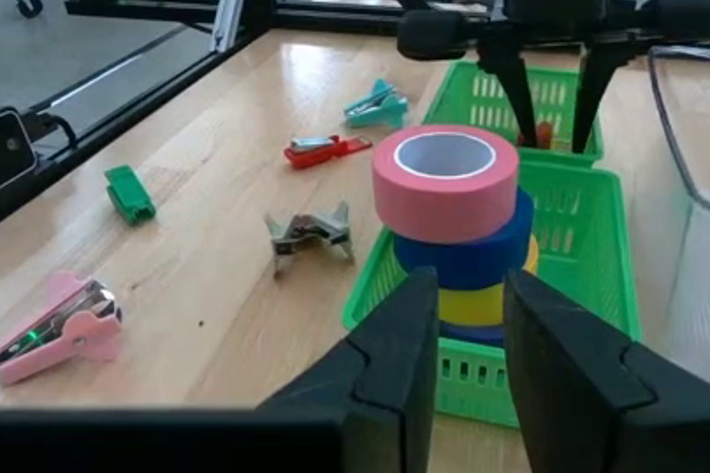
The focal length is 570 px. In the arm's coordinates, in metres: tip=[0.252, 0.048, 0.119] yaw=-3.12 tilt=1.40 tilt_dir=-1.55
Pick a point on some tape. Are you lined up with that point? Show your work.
Tape: at (449, 208)
Where the gripper would land if it went straight down: below the picture
Gap right in the picture ≈ -0.001 m
Gap up in the picture ≈ 0.099 m
Picture right, in the arm's axes = (cos(yaw), sin(yaw)) = (cos(-3.12), sin(-3.12)) = (-1.000, -0.022)
Picture up, in the arm's axes = (-sin(yaw), cos(yaw)) = (0.022, -1.000)
Move = gap right × picture right + gap up × picture up = -0.001 × (-1.000, -0.022) + 0.099 × (0.022, -1.000) = (0.003, -0.099) m
New position = tip + move = (0.252, 0.048) + (0.003, -0.099) = (0.255, -0.051) m
Distance to move = √(0.003² + (-0.099)²) = 0.099 m
Lined up (within 0.02 m)? 0.099 ≥ 0.02, so no
